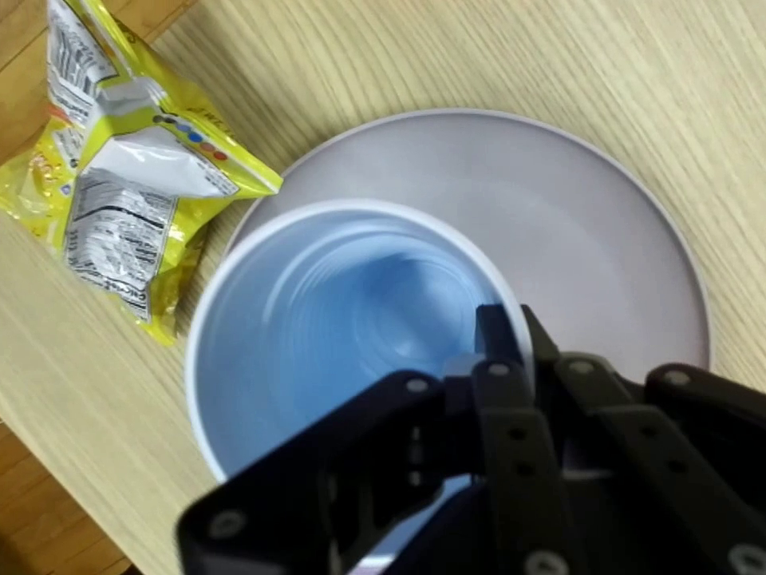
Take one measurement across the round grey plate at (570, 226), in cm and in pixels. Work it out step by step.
Actual size ≈ 21.4 cm
Edges: (306, 155), (703, 290)
Size in the image = √((703 − 306)² + (290 − 155)²) = 419 px
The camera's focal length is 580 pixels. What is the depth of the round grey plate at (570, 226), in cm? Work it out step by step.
Distance from the camera = focal length × actual size ÷ size in the image = 580 × 21.4 ÷ 419 = 29.6 cm
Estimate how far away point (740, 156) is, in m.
0.288
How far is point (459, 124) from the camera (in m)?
0.293
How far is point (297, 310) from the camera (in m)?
0.212
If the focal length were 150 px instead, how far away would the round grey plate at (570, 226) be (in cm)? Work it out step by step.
Distance from the camera = focal length × actual size ÷ size in the image = 150 × 21.4 ÷ 419 = 7.7 cm
